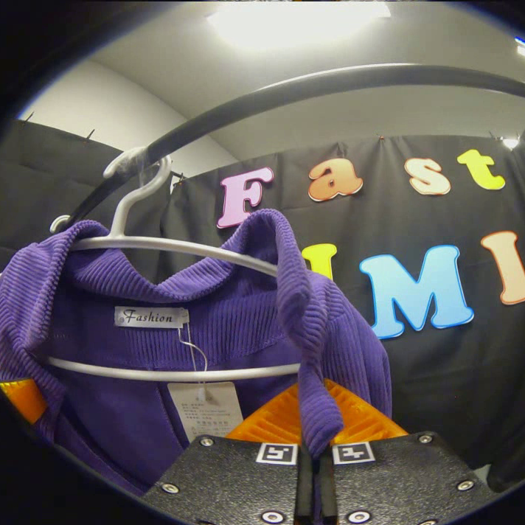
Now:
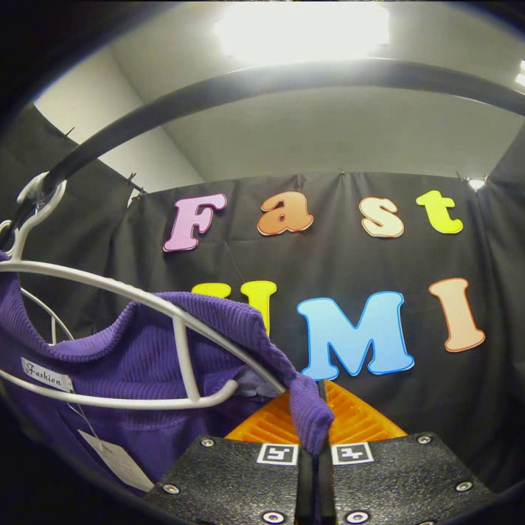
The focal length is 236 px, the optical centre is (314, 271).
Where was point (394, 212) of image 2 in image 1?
[439, 171]
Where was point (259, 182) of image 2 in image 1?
[302, 153]
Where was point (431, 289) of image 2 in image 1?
[483, 242]
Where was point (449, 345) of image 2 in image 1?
[504, 297]
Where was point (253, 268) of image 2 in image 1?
[311, 233]
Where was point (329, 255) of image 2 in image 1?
[384, 215]
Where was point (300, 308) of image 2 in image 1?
[362, 267]
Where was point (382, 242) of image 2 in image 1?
[432, 199]
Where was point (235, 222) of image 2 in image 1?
[286, 192]
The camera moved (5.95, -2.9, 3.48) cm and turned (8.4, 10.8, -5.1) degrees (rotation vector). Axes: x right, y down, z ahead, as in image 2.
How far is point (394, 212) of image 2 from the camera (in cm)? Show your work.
Same point in image 1: (439, 171)
Lens distortion: too large to triangulate
Depth by eye ≈ 95.2 cm
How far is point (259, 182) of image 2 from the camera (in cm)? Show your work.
Same point in image 1: (302, 153)
Lens distortion: too large to triangulate
Depth by eye ≈ 104.6 cm
